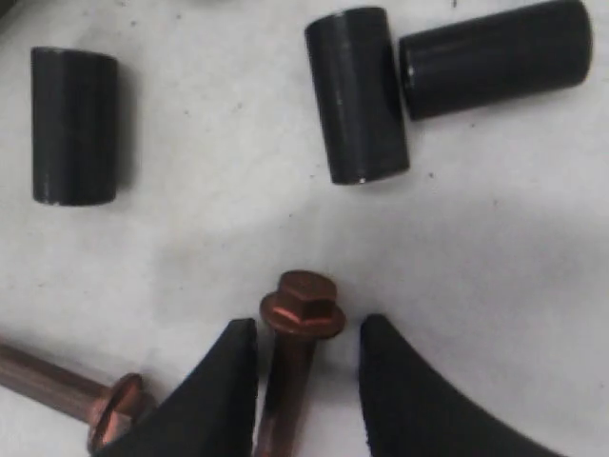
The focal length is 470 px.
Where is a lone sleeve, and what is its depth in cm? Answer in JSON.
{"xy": [74, 126], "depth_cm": 9.6}
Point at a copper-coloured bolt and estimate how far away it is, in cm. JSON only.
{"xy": [290, 380], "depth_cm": 11.0}
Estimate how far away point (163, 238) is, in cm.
11.5
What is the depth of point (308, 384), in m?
0.119
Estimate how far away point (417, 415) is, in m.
0.075
